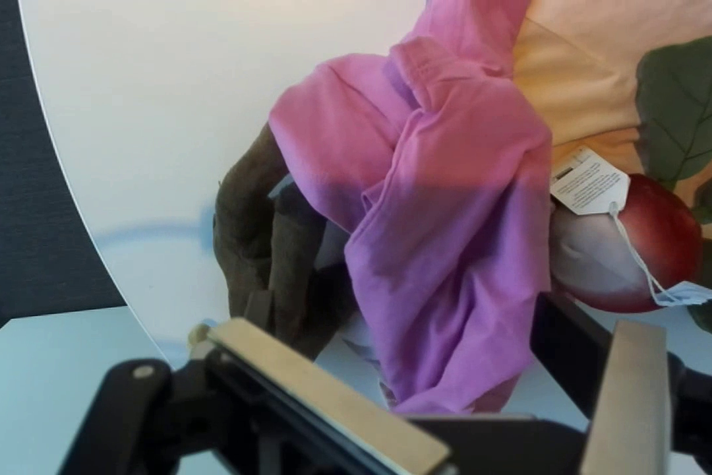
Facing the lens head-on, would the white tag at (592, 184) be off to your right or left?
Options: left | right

left

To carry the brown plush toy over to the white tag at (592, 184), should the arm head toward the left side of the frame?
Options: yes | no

no

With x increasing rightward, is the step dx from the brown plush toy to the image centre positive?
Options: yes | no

yes

